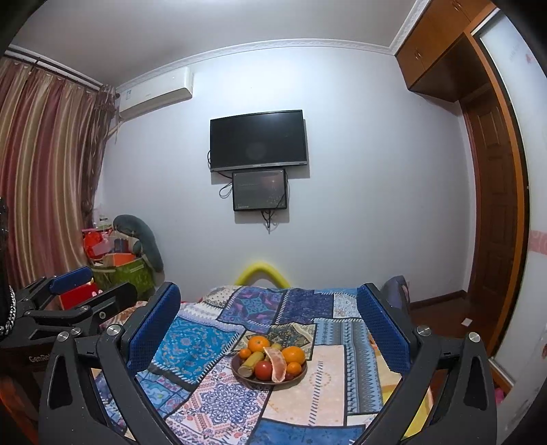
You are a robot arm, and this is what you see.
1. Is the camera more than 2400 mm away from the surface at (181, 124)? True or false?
false
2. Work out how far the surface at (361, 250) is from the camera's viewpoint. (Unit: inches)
roughly 59.6 in
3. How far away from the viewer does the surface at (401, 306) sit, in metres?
roughly 1.225 m
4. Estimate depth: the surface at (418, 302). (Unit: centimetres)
roughly 148.8 cm
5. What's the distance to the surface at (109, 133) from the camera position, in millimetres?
roughly 1686 mm
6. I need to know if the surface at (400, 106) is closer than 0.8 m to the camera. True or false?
false
